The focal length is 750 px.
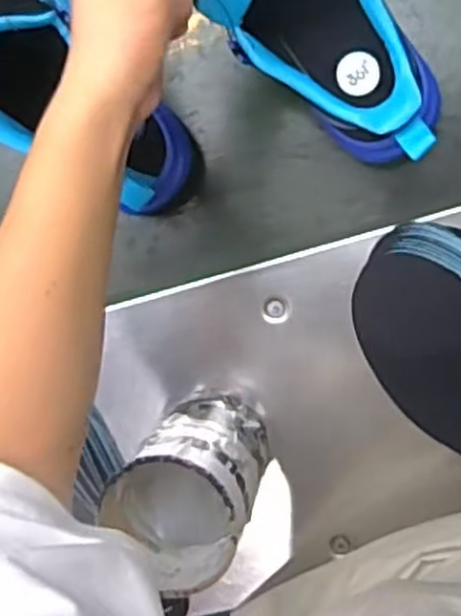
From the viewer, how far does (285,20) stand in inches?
18.46

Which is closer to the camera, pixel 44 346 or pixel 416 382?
pixel 44 346

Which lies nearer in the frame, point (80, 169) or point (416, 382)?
point (80, 169)

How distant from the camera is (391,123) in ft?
1.315

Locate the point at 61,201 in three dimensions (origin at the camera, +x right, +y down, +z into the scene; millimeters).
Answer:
(-75, -47, 334)

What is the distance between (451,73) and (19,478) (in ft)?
1.217

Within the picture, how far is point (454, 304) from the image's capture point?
1.300 ft

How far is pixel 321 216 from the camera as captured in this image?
20.72 inches

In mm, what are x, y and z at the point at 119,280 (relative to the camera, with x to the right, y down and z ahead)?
(-81, -21, 557)

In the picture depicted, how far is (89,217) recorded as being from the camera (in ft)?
1.123

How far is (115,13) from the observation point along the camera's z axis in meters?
0.335

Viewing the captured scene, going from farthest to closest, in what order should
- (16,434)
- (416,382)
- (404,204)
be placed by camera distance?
1. (404,204)
2. (416,382)
3. (16,434)

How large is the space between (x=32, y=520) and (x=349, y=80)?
12.77 inches

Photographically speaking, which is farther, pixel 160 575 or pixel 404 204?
pixel 404 204

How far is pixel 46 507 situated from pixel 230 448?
161mm

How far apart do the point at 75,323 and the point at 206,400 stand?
0.666ft

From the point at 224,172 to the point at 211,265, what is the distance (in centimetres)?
6.9

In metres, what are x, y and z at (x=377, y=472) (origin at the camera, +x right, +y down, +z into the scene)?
(0.121, 0.134, 0.620)

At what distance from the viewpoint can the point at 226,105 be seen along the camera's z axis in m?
0.527

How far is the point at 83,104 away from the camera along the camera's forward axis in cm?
33.7

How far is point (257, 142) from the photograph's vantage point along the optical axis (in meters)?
0.530

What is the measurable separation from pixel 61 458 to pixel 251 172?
272 millimetres

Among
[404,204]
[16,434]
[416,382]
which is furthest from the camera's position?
[404,204]
